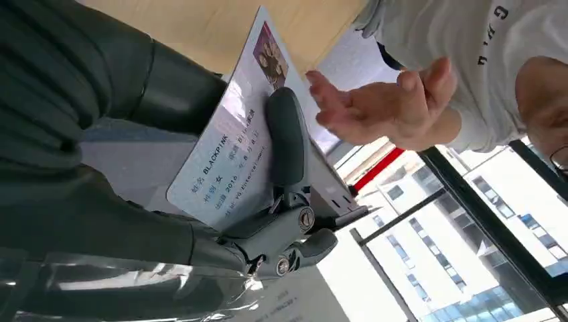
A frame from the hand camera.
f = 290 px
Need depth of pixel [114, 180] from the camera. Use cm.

183.0

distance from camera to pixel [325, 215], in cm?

124.4

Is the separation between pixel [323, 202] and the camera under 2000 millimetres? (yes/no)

yes

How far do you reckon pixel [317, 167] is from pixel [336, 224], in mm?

416

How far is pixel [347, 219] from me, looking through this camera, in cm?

124.3

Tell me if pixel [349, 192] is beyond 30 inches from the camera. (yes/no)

yes

